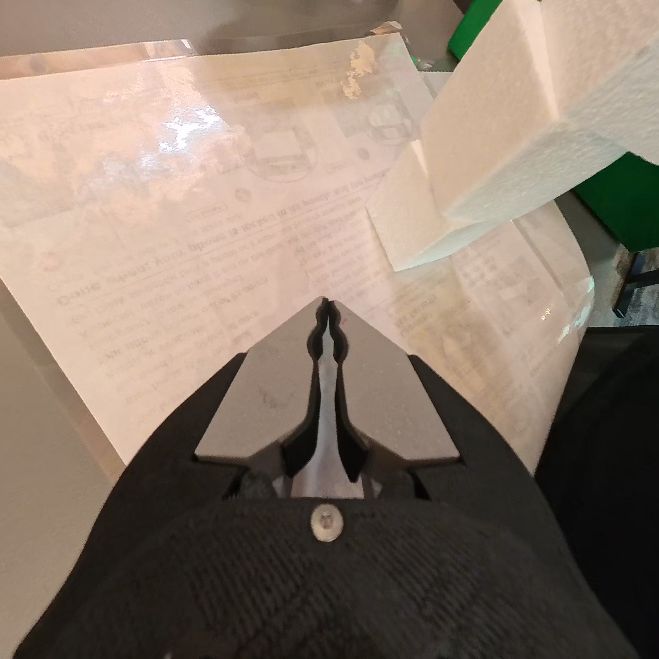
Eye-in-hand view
Relative to the camera, is the point at (267, 437) farther off than the point at (380, 196)? Yes or no?
No

Is the point at (465, 88) nearer to the camera than the point at (233, 341), or the other way round? Answer in a sentence.
The point at (465, 88) is nearer the lens.

Range to the point at (604, 456)? Tell me briefly.
Roughly 0.165 meters.

What distance is there between the point at (380, 196) and the point at (465, 88)? Tell me briefly.
Roughly 0.062 meters.

Less than 0.071 meters between the lens and the point at (405, 320)? Yes or no?
No

Check whether the distance from the camera to the point at (190, 76) is below 0.065 meters. Yes or no?
No

